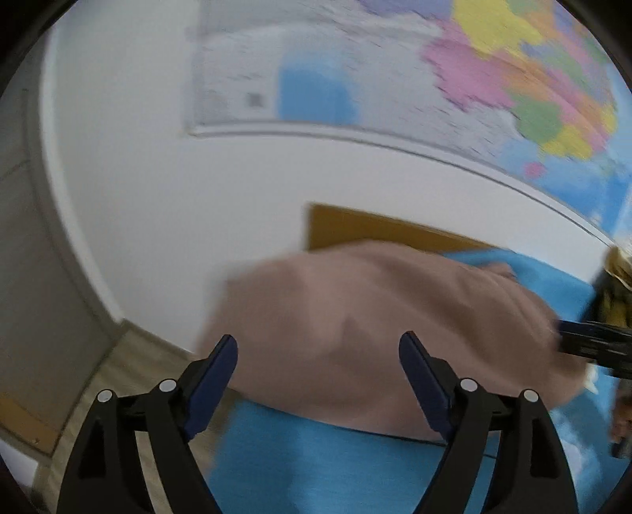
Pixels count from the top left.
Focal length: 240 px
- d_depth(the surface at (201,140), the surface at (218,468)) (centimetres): 17.4
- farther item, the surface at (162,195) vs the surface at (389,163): surface at (162,195)
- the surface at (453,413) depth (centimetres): 6.2
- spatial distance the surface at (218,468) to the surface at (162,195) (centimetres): 43.7
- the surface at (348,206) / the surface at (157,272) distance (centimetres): 51.4
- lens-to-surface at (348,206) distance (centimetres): 30.9
